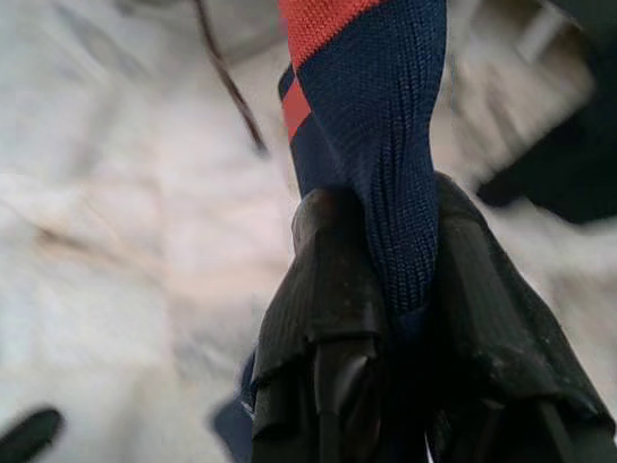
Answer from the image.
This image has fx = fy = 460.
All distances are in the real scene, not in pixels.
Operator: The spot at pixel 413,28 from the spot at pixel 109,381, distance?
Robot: The distance of the spot at pixel 413,28 from the spot at pixel 109,381 is about 93.2 cm.
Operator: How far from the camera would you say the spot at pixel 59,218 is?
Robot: The distance from the camera to the spot at pixel 59,218 is 96.6 cm.
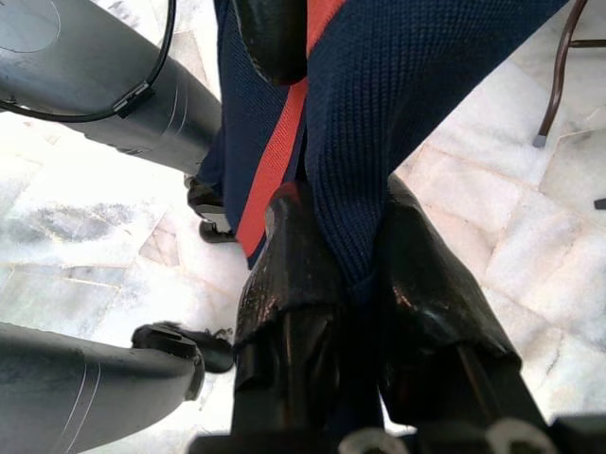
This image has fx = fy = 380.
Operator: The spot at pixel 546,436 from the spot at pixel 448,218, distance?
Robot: The distance of the spot at pixel 546,436 from the spot at pixel 448,218 is about 90.9 cm.
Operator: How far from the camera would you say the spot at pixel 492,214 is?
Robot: The distance from the camera to the spot at pixel 492,214 is 90.7 cm.
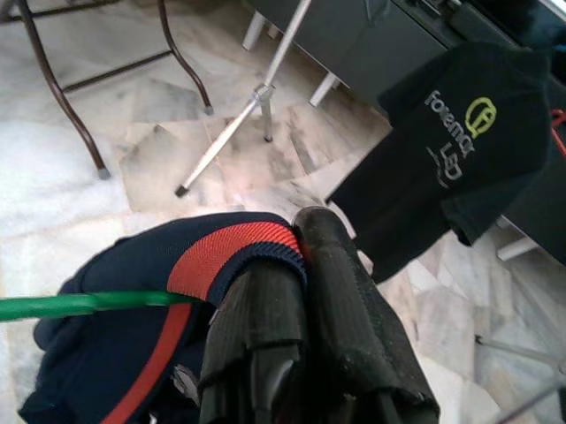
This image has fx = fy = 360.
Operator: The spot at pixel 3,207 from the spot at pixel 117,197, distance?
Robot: The distance of the spot at pixel 3,207 from the spot at pixel 117,197 is about 24.3 cm.
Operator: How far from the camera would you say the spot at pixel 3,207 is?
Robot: The distance from the camera to the spot at pixel 3,207 is 82.7 cm.
